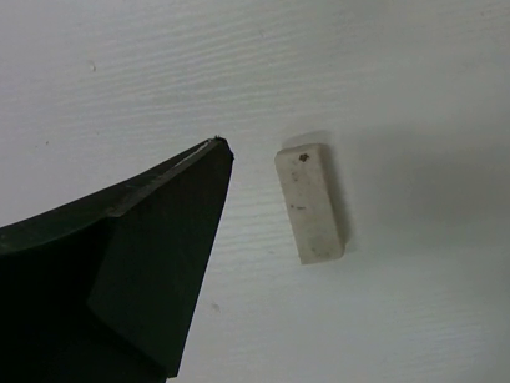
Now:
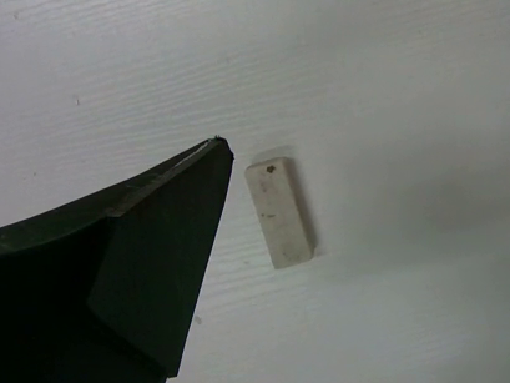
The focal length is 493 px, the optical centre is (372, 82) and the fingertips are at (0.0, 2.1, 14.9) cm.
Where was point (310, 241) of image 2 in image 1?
[341, 236]
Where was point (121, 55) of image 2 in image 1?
[143, 19]
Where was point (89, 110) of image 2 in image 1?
[106, 77]
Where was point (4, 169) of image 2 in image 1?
[14, 135]
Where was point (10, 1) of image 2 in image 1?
out of view
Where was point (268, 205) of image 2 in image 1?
[299, 196]
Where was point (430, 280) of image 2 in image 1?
[453, 278]
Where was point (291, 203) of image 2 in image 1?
[323, 196]
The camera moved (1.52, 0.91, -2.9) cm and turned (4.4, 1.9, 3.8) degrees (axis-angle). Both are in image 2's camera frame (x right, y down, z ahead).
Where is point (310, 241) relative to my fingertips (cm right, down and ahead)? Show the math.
Same point in image 1: (341, 236)
Lens distortion: small
With the camera's turn undone = (341, 236) rotated by (-4.4, -1.9, -3.8) degrees = (335, 281)
Disparity in y = 281 − 241 = 40 px
Pixels from centre = 281 − 82 = 199 px
Depth = (focal length × move down − pixels from centre × move ahead) / disparity = (493 × 0.91 − 199 × (-2.9)) / 40 = (448.63 − (-577.1)) / 40 = 1025.73 / 40 = 25.6 cm
Right of the camera = (x − centre x) × depth / focal length = (310 − 372) × 25.6 / 493 = -3.2 cm
Down from the camera = (y − centre y) × depth / focal length = (241 − 82) × 25.6 / 493 = 8.3 cm
From the fingertips = (right, down, depth) − fingertips = (-3.2, 8.3, 25.6) − (0.0, 2.1, 14.9) = (-3.2, 6.2, 10.7) cm
Between the fingers? no
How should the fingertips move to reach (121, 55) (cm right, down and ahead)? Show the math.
Same point in image 1: (143, 19)
Lens distortion: small
With the camera's turn undone = (143, 19) rotated by (-4.4, -1.9, -3.8) degrees = (122, 72)
Disparity in y = 72 − 55 = 17 px
Pixels from centre = 72 − 82 = -10 px
Depth = (focal length × move down − pixels from centre × move ahead) / disparity = (493 × 0.91 − (-10) × (-2.9)) / 17 = (448.63 − 29) / 17 = 419.63 / 17 = 24.7 cm
Right of the camera = (x − centre x) × depth / focal length = (121 − 372) × 24.7 / 493 = -12.6 cm
Down from the camera = (y − centre y) × depth / focal length = (55 − 82) × 24.7 / 493 = -1.4 cm
From the fingertips = (right, down, depth) − fingertips = (-12.6, -1.4, 24.7) − (0.0, 2.1, 14.9) = (-12.6, -3.5, 9.8) cm
Between the fingers? no
